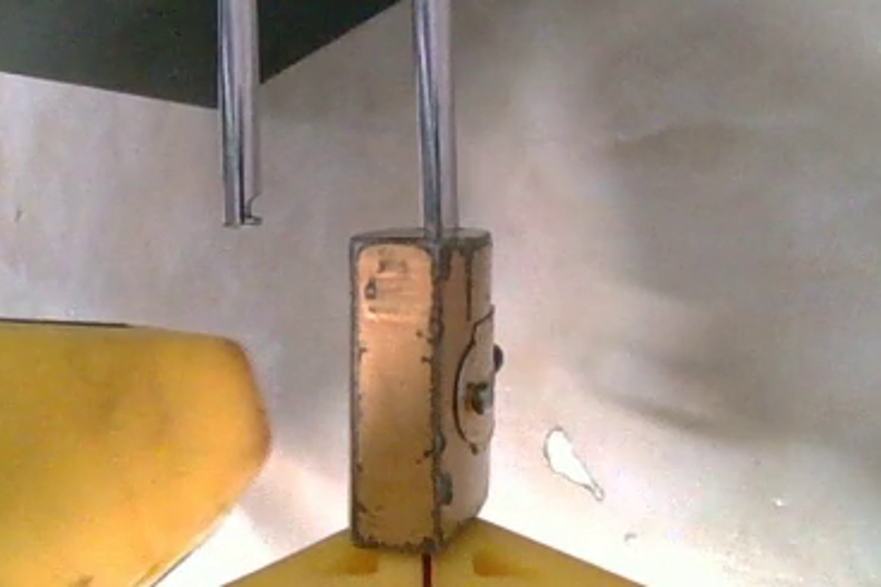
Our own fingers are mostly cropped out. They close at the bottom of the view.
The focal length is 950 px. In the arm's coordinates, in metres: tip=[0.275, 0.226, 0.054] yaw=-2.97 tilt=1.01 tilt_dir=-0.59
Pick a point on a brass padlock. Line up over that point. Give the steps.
Brass padlock: at (424, 355)
Where the gripper would land: (423, 565)
Gap right in the picture ~ 0.013 m
Gap up in the picture ~ 0.020 m
Picture right, in the arm's axes = (cos(yaw), sin(yaw)) = (cos(-2.97), sin(-2.97)) = (-0.985, -0.171)
Picture up, in the arm's axes = (-sin(yaw), cos(yaw)) = (0.171, -0.985)
Move = gap right * picture right + gap up * picture up = 0.013 * (-0.985, -0.171) + 0.020 * (0.171, -0.985) = (-0.009, -0.022) m
Target = tip + move = (0.275, 0.226) + (-0.009, -0.022) = (0.266, 0.204) m
Distance to move = sqrt((-0.009)**2 + (-0.022)**2) = 0.024 m
Already lined up (within 0.02 m)? 0.024 >= 0.02, so no
